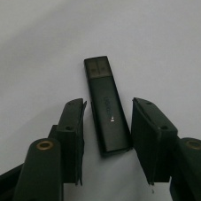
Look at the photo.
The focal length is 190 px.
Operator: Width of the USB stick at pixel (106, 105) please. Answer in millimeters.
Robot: 17 millimeters
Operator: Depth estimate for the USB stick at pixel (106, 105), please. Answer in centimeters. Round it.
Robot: 11 centimeters
